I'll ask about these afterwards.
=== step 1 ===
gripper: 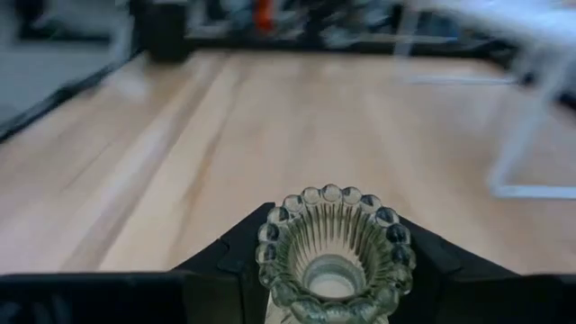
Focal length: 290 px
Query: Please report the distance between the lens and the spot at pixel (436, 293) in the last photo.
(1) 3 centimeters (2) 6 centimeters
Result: 2
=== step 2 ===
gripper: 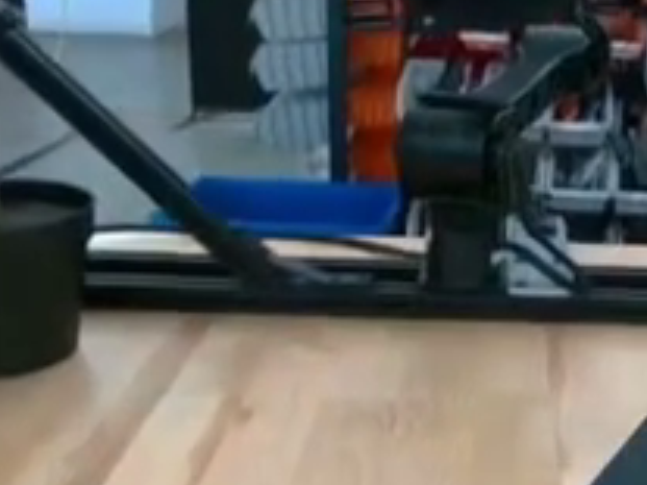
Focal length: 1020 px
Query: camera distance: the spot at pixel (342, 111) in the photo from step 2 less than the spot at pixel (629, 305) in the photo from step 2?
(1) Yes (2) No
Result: 2
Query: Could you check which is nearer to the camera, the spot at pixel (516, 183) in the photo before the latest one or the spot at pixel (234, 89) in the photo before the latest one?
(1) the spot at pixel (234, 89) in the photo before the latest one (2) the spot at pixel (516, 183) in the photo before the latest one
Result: 2
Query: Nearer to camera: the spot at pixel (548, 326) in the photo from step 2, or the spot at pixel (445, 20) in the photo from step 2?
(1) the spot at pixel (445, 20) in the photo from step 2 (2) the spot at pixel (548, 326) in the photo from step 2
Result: 1
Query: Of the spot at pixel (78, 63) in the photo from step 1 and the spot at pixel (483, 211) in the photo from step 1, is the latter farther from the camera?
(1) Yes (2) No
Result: 2
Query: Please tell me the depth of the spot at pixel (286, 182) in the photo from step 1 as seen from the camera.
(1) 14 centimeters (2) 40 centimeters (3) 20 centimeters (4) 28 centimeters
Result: 4
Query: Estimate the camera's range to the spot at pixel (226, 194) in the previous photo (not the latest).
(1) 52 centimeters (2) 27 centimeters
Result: 2
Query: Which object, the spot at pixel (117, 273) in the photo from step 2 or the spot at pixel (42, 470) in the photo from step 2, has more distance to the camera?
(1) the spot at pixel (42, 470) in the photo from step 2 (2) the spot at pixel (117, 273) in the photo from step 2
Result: 2
